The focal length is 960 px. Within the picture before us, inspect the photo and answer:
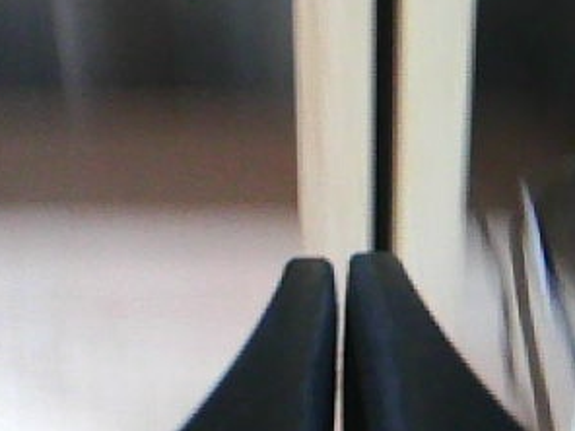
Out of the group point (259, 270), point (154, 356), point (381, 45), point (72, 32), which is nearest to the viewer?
point (381, 45)

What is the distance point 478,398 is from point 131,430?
298 mm

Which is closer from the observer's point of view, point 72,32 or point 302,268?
point 302,268

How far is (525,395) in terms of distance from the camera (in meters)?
0.372

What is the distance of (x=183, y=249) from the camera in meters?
0.472

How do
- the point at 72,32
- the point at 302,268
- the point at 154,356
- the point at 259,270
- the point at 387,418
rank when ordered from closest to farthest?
the point at 387,418 → the point at 302,268 → the point at 154,356 → the point at 259,270 → the point at 72,32

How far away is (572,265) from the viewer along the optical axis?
44.3 cm

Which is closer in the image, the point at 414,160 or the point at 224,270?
the point at 414,160

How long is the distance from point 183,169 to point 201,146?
0.116ft

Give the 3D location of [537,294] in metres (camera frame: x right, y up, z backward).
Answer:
(0.109, -0.034, -0.426)

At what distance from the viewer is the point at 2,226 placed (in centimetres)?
50.0

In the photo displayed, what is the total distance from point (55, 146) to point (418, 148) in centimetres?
39.8

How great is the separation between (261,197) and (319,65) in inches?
11.81

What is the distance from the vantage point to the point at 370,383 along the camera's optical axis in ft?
0.310

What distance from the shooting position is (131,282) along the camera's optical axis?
45.0 cm

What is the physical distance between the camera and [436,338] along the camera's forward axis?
0.318 feet

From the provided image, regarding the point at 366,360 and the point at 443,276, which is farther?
the point at 443,276

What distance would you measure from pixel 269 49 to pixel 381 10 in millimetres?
394

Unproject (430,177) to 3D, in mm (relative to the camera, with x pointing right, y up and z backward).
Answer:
(35, 9, -237)

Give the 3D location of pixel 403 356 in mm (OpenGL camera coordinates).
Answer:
(11, -13, -94)

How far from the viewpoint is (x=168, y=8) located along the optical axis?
61.5 centimetres

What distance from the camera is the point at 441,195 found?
239 millimetres

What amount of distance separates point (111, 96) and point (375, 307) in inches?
21.93
